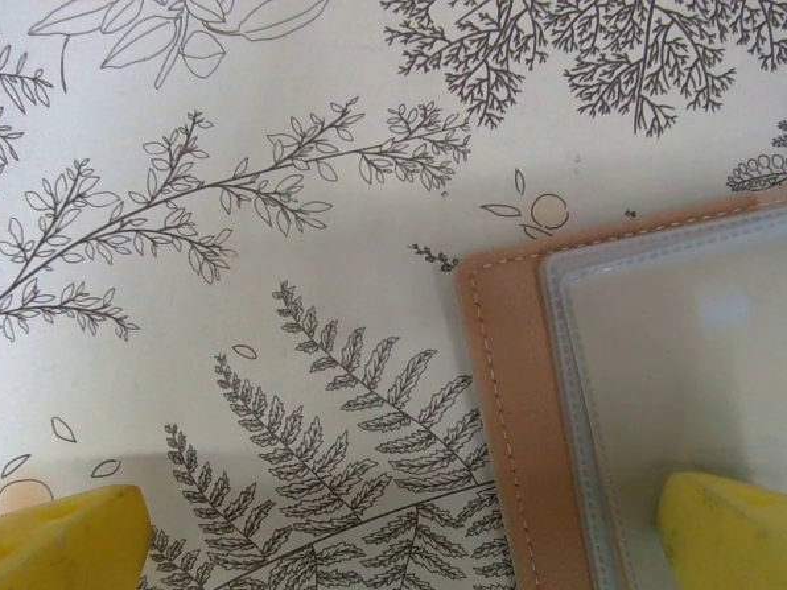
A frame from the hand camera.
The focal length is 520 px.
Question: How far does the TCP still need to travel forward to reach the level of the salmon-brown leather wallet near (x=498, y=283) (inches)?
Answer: 0.9 in

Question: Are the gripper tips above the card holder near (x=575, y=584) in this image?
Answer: yes

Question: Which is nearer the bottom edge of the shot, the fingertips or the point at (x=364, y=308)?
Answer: the fingertips

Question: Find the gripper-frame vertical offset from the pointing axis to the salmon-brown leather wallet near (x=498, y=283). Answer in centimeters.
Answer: up: 3.4 cm

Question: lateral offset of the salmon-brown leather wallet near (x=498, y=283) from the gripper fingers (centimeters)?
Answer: right: 1.8 cm

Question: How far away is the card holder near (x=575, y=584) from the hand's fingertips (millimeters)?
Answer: 38 mm

